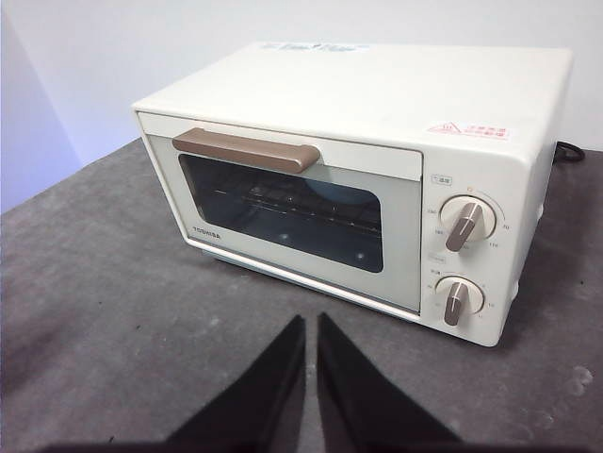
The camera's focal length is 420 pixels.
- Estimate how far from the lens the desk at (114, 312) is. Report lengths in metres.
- 0.483 metres
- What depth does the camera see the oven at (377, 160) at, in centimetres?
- 30.1 centimetres
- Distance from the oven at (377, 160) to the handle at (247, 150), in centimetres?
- 10.2 centimetres
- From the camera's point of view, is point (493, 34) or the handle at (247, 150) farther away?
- Point (493, 34)
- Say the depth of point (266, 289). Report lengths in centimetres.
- 48.0 centimetres
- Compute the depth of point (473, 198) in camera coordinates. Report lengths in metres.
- 0.276 metres
